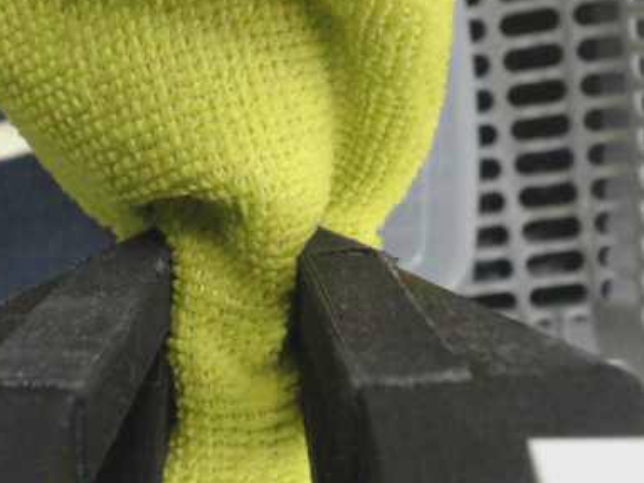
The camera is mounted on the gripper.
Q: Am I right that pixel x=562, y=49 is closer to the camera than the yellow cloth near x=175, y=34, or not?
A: No.
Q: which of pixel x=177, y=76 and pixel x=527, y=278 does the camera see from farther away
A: Pixel x=527, y=278.
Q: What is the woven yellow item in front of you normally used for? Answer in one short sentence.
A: It is normally used for wiping and cleaning surfaces.
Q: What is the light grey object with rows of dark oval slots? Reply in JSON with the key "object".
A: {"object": "slotted plastic basket"}
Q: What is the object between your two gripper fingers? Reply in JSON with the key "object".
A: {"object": "cloth"}
